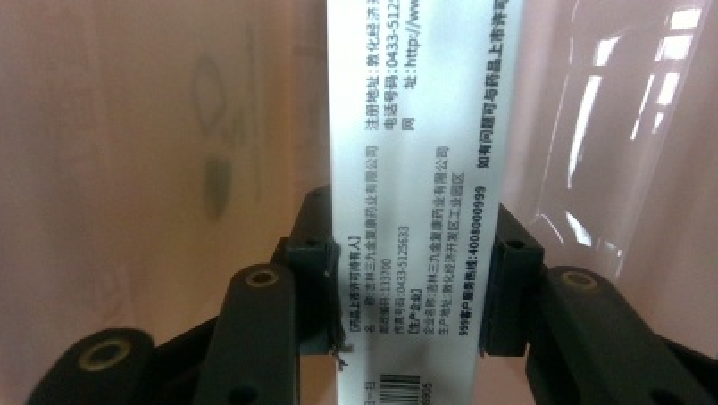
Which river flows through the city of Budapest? The Danube
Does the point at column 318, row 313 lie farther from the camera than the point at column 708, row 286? No
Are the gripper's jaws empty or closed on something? Closed on something
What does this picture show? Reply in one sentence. A black two-fingered gripper is holding a white carton printed with Chinese text and a barcode, with pinkish, shiny surfaces behind it.
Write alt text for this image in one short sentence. Black gripper jaws pinch a narrow white box covered in Chinese print.
